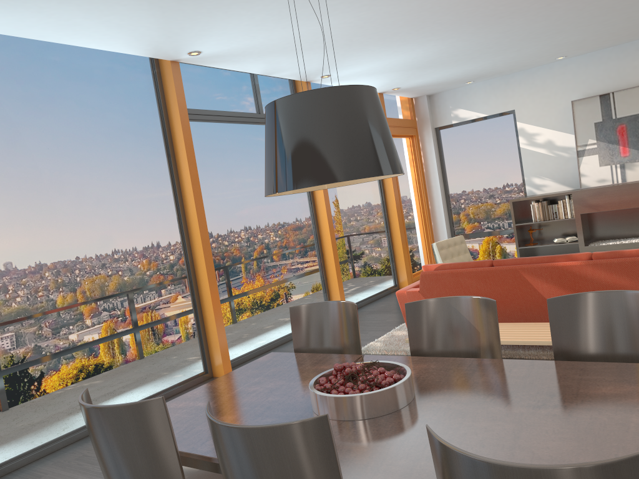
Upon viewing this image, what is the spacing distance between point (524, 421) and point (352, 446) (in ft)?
1.90

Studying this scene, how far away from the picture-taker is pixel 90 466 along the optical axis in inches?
151

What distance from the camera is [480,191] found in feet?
31.3

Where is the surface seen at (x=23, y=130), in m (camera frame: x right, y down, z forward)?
(-2.31, -0.82, 4.32)

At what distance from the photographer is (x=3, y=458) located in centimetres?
397

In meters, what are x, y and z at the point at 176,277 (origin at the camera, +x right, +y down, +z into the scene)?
(-1.39, 0.42, 5.39)

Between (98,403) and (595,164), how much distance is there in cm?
729

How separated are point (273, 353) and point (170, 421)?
1.37m

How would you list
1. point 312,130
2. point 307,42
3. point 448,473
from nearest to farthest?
point 448,473, point 312,130, point 307,42

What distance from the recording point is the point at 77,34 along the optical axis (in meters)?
4.30

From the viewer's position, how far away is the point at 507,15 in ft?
18.6

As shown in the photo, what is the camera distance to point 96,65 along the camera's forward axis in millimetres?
4900

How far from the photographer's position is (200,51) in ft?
17.1

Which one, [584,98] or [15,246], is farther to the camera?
[584,98]

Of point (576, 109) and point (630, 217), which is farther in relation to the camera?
point (576, 109)

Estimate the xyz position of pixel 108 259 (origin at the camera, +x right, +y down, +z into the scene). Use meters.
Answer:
(-1.83, 0.22, 4.80)

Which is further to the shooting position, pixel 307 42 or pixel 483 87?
pixel 483 87

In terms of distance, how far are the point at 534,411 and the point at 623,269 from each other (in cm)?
261

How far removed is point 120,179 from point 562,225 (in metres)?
6.69

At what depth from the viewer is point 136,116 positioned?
5195 millimetres

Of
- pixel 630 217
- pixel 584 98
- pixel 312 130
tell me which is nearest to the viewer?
pixel 312 130

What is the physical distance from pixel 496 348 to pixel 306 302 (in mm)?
4526

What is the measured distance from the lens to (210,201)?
19.2 feet
